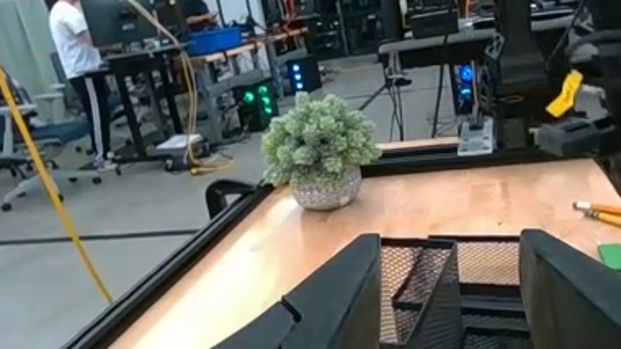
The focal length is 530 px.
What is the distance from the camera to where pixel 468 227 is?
1.833 feet

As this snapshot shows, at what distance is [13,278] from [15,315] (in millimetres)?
478

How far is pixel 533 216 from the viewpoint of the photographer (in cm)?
54.9

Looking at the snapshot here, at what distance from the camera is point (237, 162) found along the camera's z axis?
4230 mm

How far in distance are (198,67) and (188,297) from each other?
451.0 centimetres

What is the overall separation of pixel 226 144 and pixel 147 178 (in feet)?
2.654

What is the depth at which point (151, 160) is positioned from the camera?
4702mm

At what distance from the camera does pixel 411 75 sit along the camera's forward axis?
1266mm

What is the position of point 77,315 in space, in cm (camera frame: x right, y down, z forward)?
(-96.5, 59.3, 242.9)

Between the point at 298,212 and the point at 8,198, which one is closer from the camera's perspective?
the point at 298,212

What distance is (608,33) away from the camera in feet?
1.292

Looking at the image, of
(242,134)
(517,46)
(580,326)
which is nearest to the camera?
(580,326)

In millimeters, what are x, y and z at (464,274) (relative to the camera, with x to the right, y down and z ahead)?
(139, 91, 466)

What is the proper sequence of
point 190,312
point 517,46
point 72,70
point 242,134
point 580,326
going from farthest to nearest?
point 242,134 > point 72,70 > point 517,46 > point 190,312 > point 580,326

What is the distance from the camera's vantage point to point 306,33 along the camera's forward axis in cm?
537.5

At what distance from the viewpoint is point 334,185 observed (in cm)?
65.7

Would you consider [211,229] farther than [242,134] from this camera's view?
No

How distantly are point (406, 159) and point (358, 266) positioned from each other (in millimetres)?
707

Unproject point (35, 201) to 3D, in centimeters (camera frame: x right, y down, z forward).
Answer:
(-201.6, 19.4, 430.1)

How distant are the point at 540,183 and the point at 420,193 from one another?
0.152 m

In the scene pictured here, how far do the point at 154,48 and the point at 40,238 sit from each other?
72.78 inches

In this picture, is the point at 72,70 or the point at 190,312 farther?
the point at 72,70

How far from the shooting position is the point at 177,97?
193.73 inches
